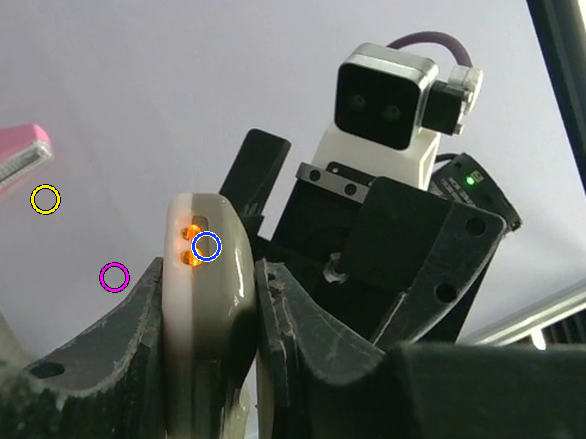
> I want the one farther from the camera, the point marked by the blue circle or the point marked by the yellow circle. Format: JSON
{"estimate": "point marked by the yellow circle"}
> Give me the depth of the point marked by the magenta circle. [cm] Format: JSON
{"estimate_cm": 76.8}
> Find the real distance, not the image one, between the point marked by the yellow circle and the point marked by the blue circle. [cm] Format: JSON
{"estimate_cm": 69.8}
